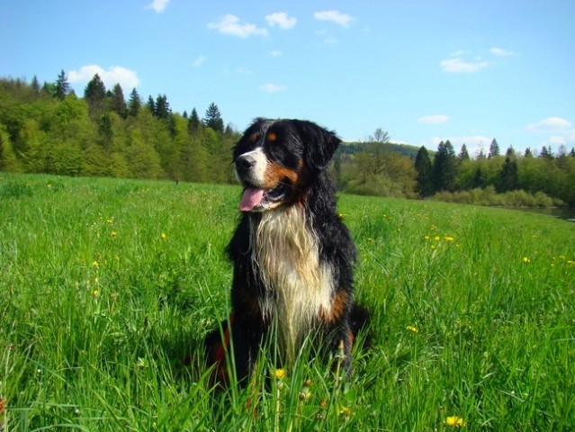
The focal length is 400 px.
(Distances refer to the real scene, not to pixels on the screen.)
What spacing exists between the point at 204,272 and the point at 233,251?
0.88m

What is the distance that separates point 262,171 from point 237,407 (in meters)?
1.56

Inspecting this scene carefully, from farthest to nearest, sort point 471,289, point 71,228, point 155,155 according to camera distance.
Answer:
1. point 155,155
2. point 71,228
3. point 471,289

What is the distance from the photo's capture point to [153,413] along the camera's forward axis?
1.48 m

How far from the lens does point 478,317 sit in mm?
2672

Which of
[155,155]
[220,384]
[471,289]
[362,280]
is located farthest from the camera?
[155,155]

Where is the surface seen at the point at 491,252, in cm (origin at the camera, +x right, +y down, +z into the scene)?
(224, 40, 438)

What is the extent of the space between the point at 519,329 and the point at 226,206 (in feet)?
21.6

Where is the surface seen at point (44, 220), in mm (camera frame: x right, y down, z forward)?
(-2994, 61, 4918)

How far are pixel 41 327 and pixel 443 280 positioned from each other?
111 inches

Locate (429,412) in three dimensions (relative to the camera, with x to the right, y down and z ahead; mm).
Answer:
(531, 734, 1489)

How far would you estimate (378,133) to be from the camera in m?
71.2

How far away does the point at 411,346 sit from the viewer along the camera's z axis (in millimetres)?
2254

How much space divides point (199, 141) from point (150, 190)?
61.5m

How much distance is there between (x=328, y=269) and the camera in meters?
2.56

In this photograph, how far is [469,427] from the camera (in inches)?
63.6

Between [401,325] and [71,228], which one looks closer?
[401,325]

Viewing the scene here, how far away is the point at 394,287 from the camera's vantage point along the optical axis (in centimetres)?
308

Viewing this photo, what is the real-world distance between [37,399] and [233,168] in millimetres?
1745

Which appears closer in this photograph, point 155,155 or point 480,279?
point 480,279

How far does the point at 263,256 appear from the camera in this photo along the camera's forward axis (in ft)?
8.47

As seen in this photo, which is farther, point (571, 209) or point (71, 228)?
point (571, 209)

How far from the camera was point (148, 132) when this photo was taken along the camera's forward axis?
7569cm
